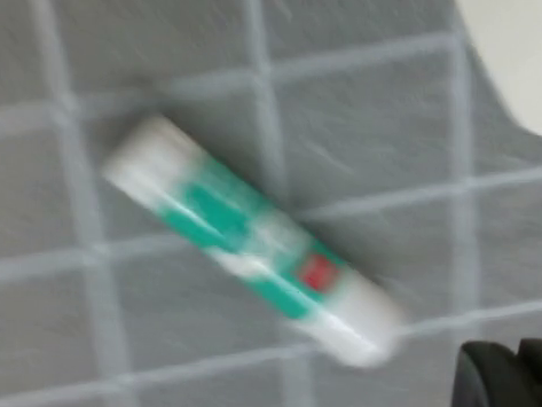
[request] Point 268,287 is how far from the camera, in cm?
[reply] 18.8
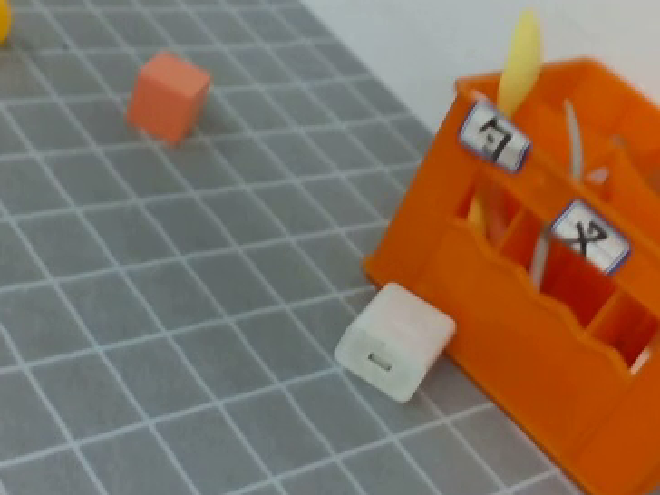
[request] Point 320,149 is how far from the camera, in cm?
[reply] 71.1
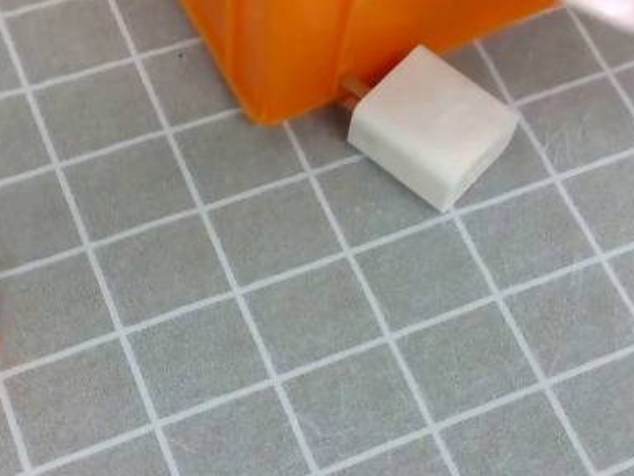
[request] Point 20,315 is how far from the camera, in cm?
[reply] 38.4
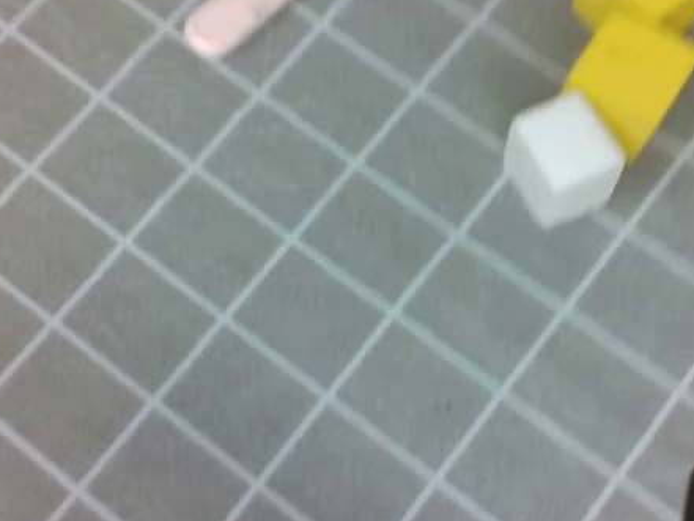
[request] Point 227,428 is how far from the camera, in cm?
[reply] 34.7
